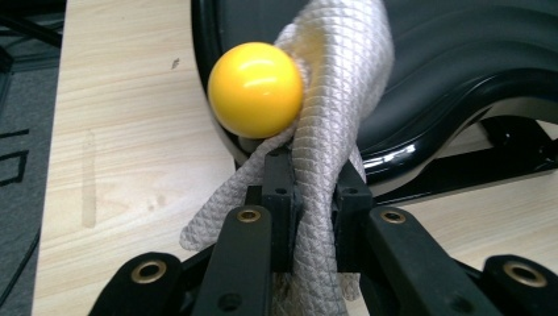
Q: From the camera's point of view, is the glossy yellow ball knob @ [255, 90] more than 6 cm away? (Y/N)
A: Y.
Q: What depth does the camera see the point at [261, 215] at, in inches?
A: 2.9 in.
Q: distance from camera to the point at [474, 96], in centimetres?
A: 12.9 cm.
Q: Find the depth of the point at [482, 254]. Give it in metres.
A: 0.207 m.
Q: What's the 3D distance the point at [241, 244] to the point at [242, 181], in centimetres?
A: 5.1 cm.
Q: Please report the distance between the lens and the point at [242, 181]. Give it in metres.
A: 0.112 m.
